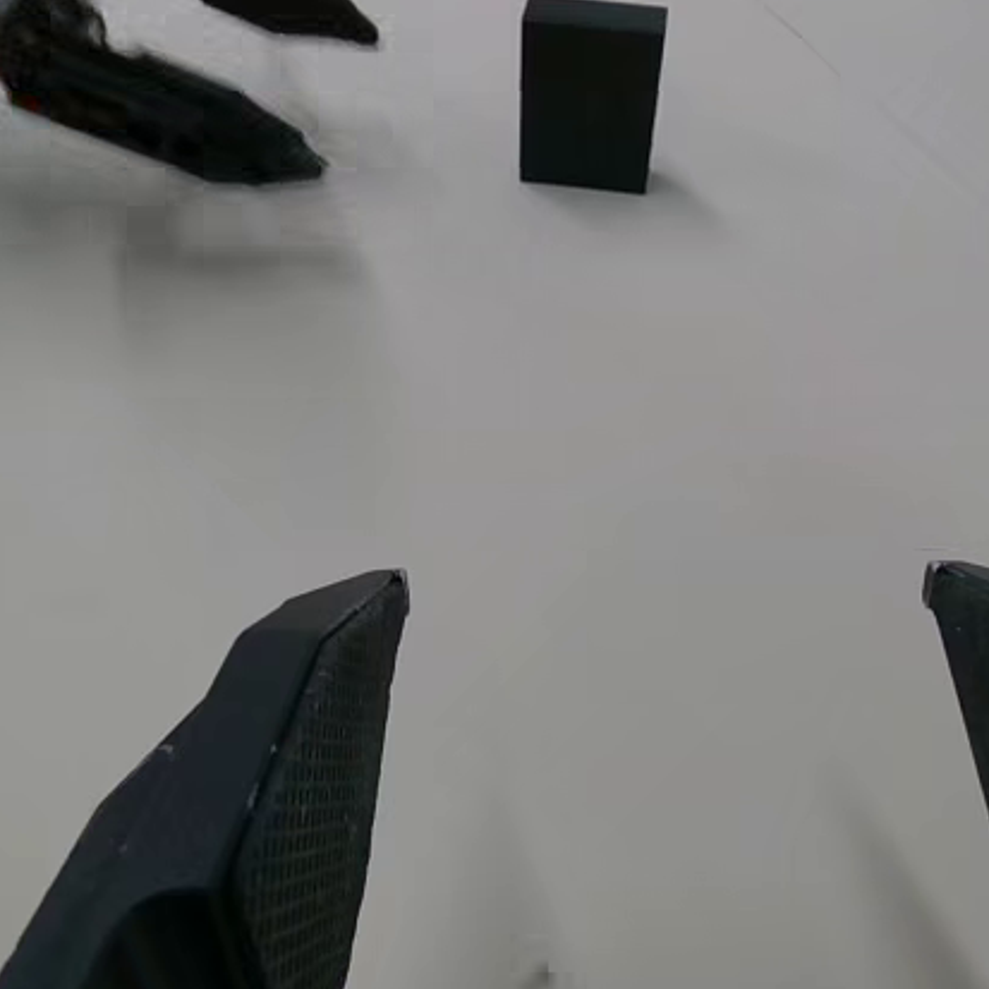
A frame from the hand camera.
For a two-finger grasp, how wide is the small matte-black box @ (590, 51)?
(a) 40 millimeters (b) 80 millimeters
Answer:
(a) 40 millimeters
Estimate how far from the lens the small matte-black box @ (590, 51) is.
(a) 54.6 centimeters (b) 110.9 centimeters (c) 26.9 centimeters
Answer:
(c) 26.9 centimeters
